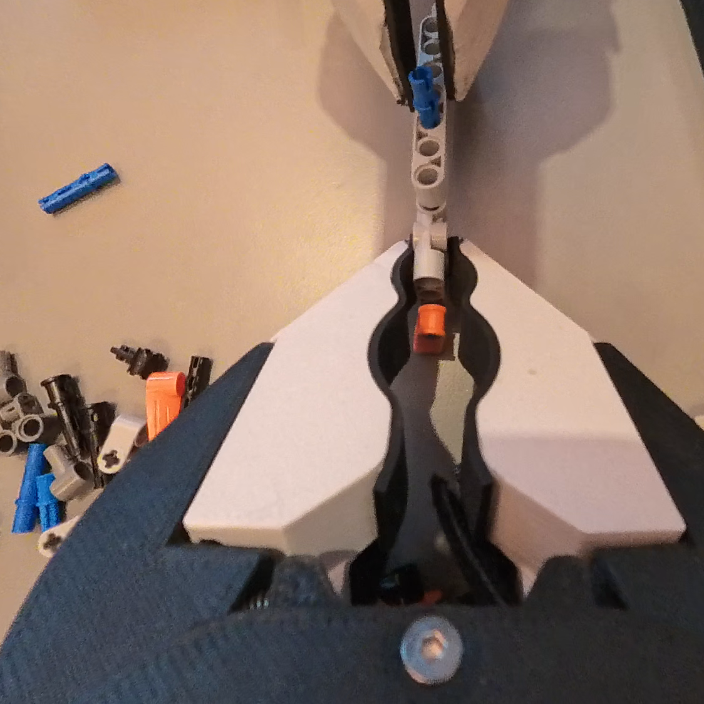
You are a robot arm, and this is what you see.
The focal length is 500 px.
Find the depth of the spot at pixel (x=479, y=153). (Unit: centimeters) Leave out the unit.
15.1

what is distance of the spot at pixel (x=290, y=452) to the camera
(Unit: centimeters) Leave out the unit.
7.8

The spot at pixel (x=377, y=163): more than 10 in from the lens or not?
no

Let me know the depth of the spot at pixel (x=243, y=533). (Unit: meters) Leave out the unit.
0.070

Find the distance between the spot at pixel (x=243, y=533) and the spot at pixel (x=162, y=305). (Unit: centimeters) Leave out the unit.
11.2

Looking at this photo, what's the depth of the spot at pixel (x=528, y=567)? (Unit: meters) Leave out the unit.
0.071

